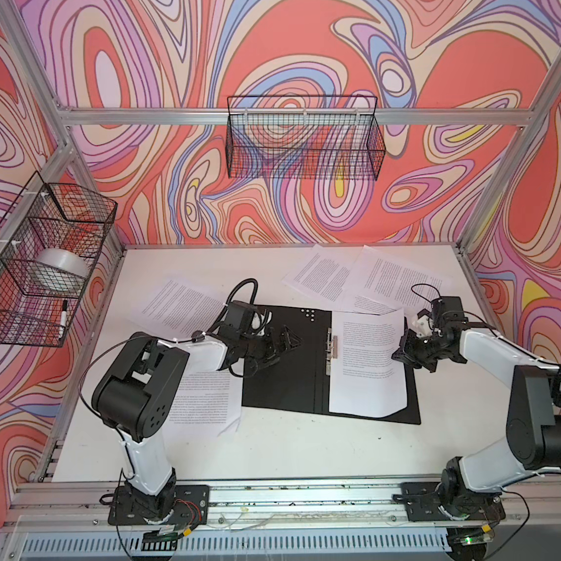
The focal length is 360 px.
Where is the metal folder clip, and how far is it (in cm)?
(332, 347), 97.8 cm
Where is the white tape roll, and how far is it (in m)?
(55, 271), 0.709 m
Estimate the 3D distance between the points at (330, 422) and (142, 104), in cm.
91.5
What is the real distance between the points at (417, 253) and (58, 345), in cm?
108.7
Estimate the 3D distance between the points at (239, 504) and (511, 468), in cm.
51.9
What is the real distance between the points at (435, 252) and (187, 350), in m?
1.013
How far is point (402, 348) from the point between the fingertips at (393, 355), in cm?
11.1
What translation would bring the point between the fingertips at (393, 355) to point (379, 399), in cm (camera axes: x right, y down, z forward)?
-4.8, 9.8, -4.4
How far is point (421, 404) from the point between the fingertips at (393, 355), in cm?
13.1
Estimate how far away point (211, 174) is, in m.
1.078
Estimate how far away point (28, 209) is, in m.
0.768
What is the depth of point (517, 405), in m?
0.486
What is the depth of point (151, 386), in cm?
49.8
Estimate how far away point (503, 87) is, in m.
0.908
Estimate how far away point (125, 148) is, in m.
1.002
